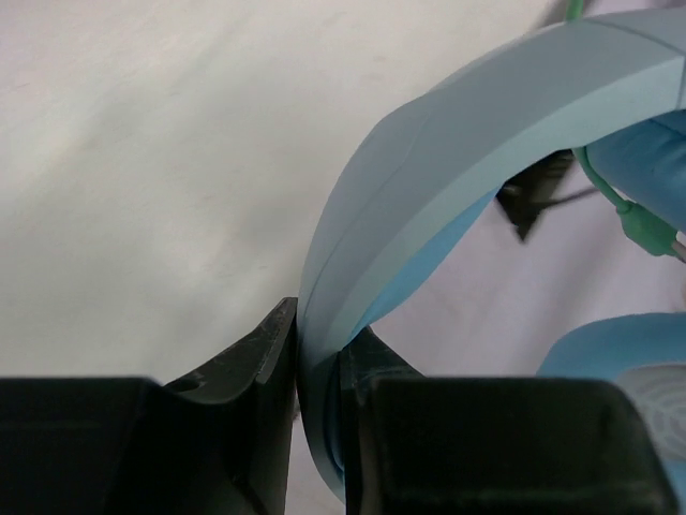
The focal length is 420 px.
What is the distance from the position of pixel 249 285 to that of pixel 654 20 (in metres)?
0.282

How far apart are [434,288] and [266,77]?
24.4cm

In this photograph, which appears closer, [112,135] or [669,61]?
[669,61]

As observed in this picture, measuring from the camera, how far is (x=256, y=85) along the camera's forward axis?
1.016ft

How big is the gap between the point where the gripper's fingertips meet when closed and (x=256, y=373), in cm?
6.8

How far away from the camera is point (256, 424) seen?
0.225 ft

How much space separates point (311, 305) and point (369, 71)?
0.309 metres

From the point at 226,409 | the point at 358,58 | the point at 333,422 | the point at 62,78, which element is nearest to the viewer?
the point at 226,409

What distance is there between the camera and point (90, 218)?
26.4cm

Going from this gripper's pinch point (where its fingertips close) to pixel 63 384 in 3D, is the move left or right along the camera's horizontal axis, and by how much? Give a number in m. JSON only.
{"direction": "left", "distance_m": 0.017}

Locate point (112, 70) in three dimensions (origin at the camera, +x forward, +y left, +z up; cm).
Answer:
(26.3, 14.1, 12.1)

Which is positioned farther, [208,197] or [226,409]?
[208,197]

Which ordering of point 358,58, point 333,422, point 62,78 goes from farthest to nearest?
1. point 358,58
2. point 62,78
3. point 333,422

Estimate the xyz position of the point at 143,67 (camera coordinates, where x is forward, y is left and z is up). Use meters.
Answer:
(0.271, 0.125, 0.126)

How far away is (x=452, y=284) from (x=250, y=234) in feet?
0.719

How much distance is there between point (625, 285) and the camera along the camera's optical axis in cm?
60.6

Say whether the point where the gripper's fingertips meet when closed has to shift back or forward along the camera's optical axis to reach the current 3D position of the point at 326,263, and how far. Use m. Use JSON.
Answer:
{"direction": "back", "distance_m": 0.049}

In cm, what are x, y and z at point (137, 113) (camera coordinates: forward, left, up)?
(27.2, 12.9, 9.7)

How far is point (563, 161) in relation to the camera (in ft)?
1.516

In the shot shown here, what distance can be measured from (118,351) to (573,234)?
20.57 inches

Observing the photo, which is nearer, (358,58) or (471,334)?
(358,58)

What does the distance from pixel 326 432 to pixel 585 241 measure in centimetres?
54.7

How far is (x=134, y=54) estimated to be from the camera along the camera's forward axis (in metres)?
0.268

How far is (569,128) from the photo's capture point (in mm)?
77

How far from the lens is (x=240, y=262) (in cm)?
31.6

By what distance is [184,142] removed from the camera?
0.947 ft

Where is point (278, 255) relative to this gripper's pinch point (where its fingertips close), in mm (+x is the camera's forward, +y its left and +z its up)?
(182, 39, 21)
